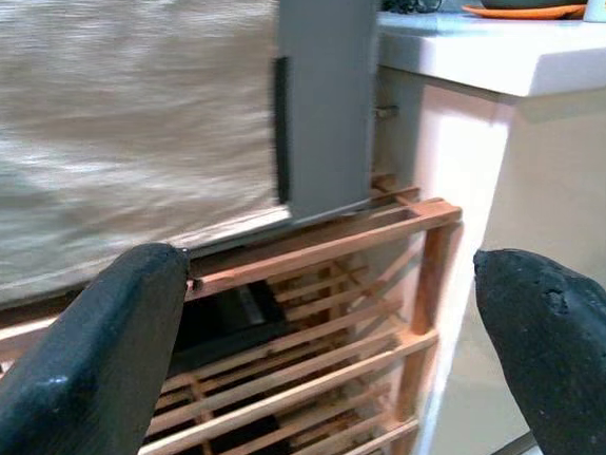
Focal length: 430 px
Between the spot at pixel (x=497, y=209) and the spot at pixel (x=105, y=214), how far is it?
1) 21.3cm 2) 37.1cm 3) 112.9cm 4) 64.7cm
2)
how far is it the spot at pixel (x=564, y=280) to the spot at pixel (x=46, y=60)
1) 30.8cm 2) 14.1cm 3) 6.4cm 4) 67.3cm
1)
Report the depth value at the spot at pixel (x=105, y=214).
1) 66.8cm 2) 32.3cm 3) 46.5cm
2)
